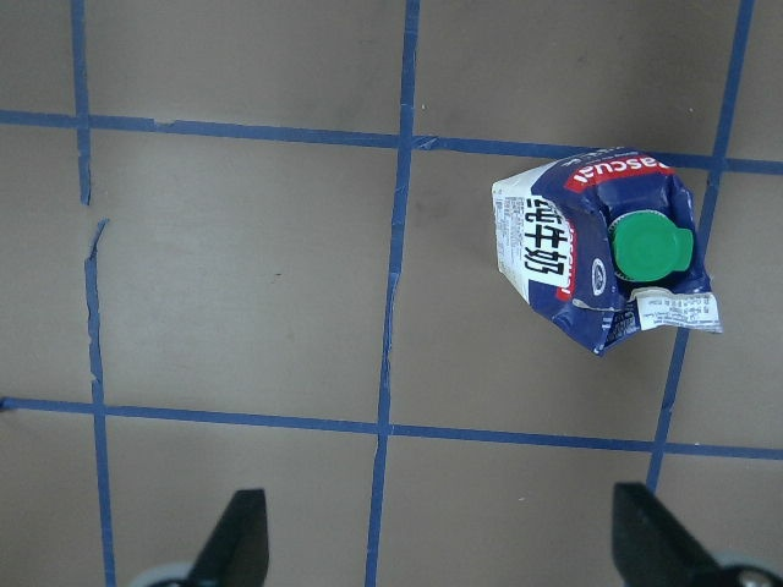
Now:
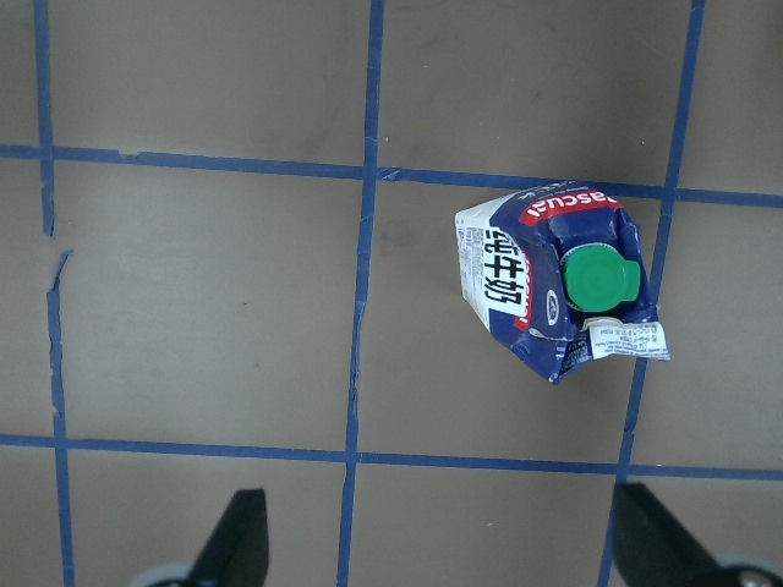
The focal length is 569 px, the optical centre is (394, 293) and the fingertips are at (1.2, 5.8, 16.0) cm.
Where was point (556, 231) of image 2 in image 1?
[604, 198]
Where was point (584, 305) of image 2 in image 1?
[632, 275]
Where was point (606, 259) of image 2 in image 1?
[657, 227]
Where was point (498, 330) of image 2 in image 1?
[538, 302]
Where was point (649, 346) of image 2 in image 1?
[700, 318]
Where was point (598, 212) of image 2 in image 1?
[649, 178]
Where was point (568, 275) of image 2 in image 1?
[616, 244]
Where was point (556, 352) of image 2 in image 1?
[602, 323]
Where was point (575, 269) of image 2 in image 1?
[624, 237]
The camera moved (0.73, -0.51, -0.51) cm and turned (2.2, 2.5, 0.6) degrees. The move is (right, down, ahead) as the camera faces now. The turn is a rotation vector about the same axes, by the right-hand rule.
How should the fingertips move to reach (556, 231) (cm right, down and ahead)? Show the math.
In image 1: (604, 198)
Lens distortion: small
With the camera's turn undone = (604, 198) rotated by (-2.2, -2.5, -0.6) degrees = (574, 220)
Disparity in x = 574 - 556 = 18 px
Pixels from centre = 574 - 394 = 180 px
Depth = (focal length * move right - pixels from centre * move ahead) / disparity = (569 * 0.73 - 180 * (-0.51)) / 18 = (415.37 - (-91.8)) / 18 = 507.17 / 18 = 28.2 cm
Right of the camera = (x - centre x) * depth / focal length = (556 - 394) * 28.2 / 569 = 8.0 cm
Down from the camera = (y - centre y) * depth / focal length = (231 - 293) * 28.2 / 569 = -3.1 cm
From the fingertips = (right, down, depth) - fingertips = (8.0, -3.1, 28.2) - (1.2, 5.8, 16.0) = (6.8, -8.9, 12.2) cm
Between the fingers? no
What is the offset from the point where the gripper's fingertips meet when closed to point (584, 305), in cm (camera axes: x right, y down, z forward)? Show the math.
In image 1: (632, 275)
Lens distortion: small
With the camera's turn undone = (632, 275) rotated by (-2.2, -2.5, -0.6) degrees = (603, 295)
Disparity in x = 603 - 584 = 19 px
Pixels from centre = 603 - 394 = 209 px
Depth = (focal length * move right - pixels from centre * move ahead) / disparity = (569 * 0.73 - 209 * (-0.51)) / 19 = (415.37 - (-106.59)) / 19 = 521.96 / 19 = 27.5 cm
Right of the camera = (x - centre x) * depth / focal length = (584 - 394) * 27.5 / 569 = 9.2 cm
Down from the camera = (y - centre y) * depth / focal length = (305 - 293) * 27.5 / 569 = 0.6 cm
From the fingertips = (right, down, depth) - fingertips = (9.2, 0.6, 27.5) - (1.2, 5.8, 16.0) = (8.0, -5.2, 11.5) cm
Between the fingers? no
